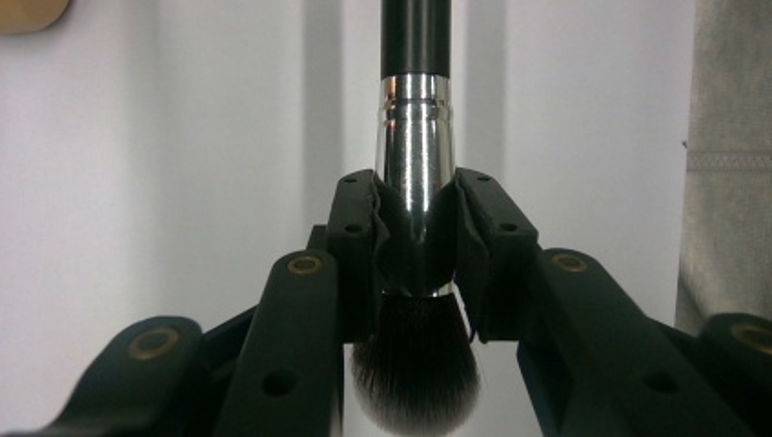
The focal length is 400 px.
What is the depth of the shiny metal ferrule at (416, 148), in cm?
8.8
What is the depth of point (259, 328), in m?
0.059
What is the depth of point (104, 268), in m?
0.184
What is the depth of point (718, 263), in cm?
22.3
